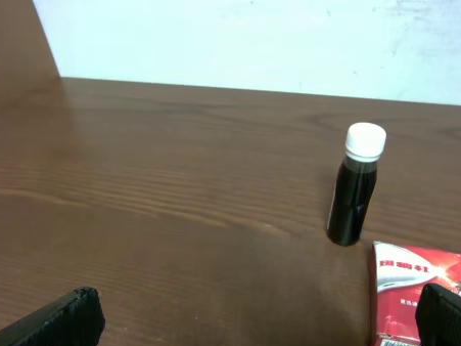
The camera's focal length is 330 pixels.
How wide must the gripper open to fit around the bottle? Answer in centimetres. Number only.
3.1
